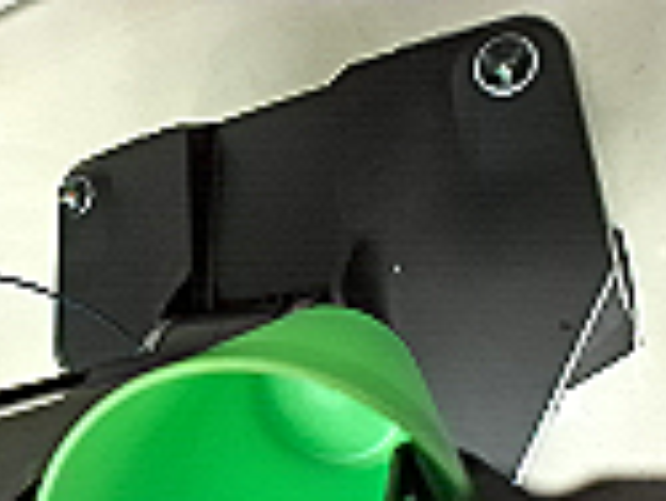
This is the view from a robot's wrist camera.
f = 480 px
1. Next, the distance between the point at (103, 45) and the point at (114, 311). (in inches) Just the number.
26.7
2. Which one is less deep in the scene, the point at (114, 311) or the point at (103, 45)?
point at (114, 311)
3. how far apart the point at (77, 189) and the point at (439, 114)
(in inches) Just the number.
18.7
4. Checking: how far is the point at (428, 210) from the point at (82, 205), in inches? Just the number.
18.4
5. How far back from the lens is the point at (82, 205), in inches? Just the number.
25.4
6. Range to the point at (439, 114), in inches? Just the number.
17.1
